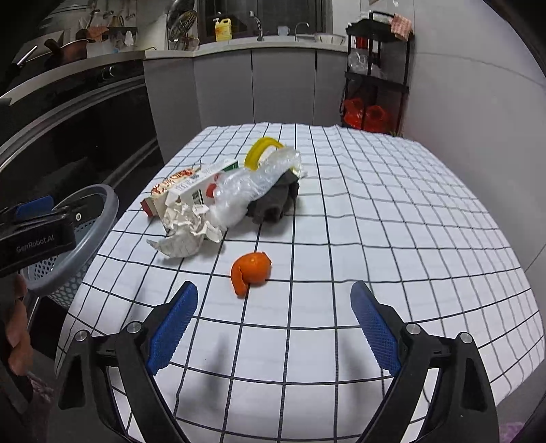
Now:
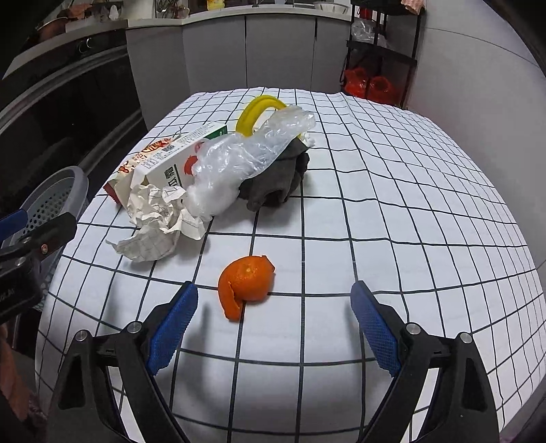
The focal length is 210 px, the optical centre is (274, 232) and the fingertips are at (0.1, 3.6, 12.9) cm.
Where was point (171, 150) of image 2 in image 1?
[196, 178]
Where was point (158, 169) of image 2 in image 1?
[188, 192]
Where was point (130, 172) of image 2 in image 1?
[164, 193]
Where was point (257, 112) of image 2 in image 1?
[261, 150]
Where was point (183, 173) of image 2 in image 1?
[205, 196]
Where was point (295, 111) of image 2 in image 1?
[288, 151]
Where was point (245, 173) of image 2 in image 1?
[251, 196]
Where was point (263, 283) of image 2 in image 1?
[263, 271]
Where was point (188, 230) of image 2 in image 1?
[210, 235]
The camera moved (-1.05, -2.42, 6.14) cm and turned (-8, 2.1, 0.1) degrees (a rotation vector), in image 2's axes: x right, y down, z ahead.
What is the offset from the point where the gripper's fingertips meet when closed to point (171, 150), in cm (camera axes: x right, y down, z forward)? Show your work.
Match in image 1: (196, 178)
Lens distortion: too large to triangulate
Depth ≈ 16.1 cm
Right of the camera ≈ -9.2 cm
Down from the camera ≈ -7.3 cm
From the fingertips = (right, down, depth) - fingertips = (-9.2, -7.3, 16.1) - (0.1, 3.6, 12.9) = (-9.3, -10.9, 3.2) cm
Between the fingers? no
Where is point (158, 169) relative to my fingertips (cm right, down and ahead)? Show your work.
Match in image 1: (188, 192)
Lens distortion: too large to triangulate
Depth ≈ 15.0 cm
Right of the camera ≈ -9.6 cm
Down from the camera ≈ -5.2 cm
From the fingertips = (right, down, depth) - fingertips = (-9.6, -5.2, 15.0) - (0.1, 3.6, 12.9) = (-9.7, -8.8, 2.1) cm
Between the fingers? no
